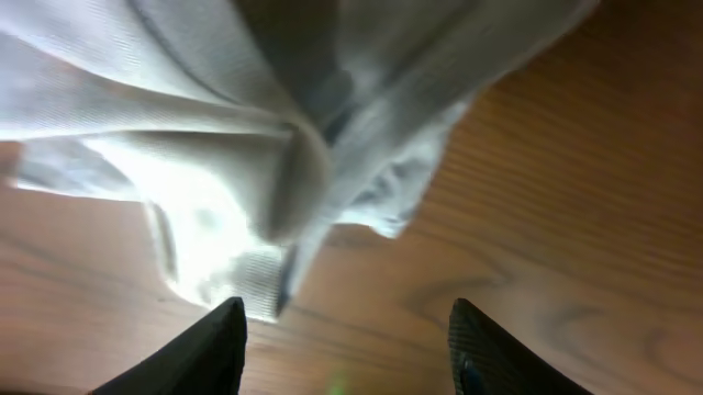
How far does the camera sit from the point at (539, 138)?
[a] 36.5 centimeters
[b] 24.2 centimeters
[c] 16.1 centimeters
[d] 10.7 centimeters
c
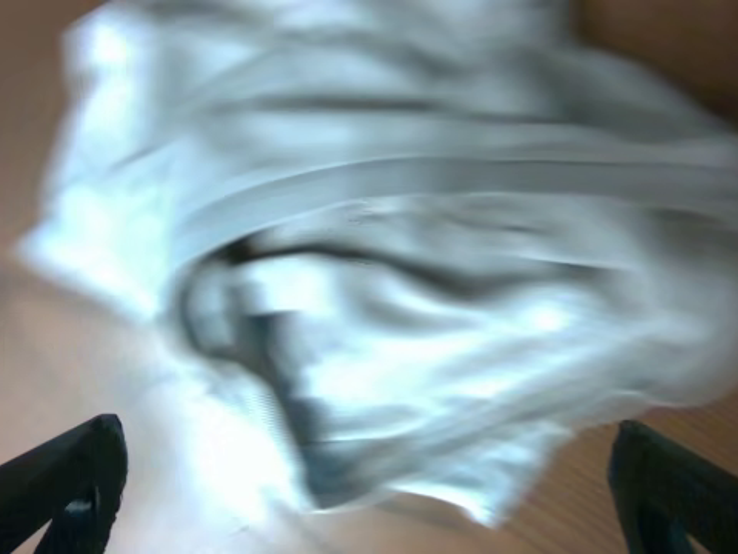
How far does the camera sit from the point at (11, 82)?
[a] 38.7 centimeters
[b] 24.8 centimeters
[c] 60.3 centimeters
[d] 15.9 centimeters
b
